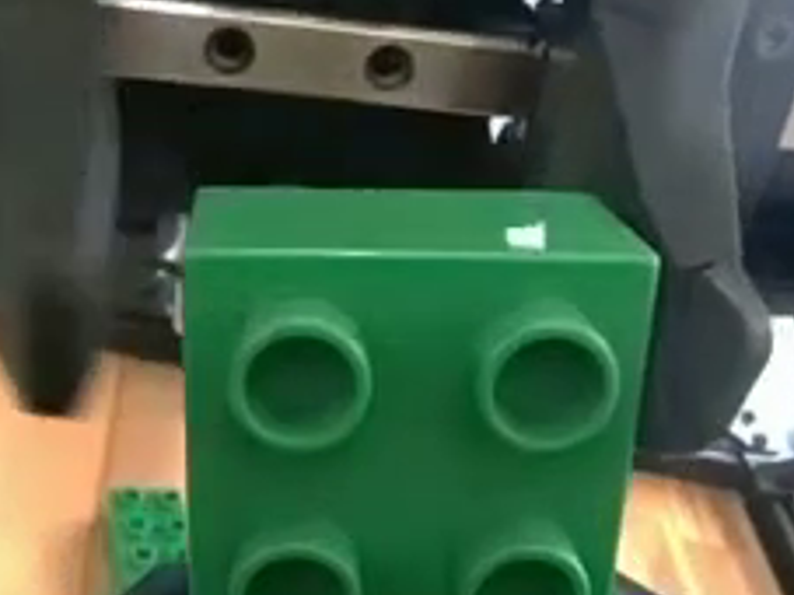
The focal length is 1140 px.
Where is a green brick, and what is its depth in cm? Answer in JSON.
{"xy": [417, 320], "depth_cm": 7.7}
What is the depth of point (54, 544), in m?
0.463
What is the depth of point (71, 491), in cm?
48.7
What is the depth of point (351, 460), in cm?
8.0
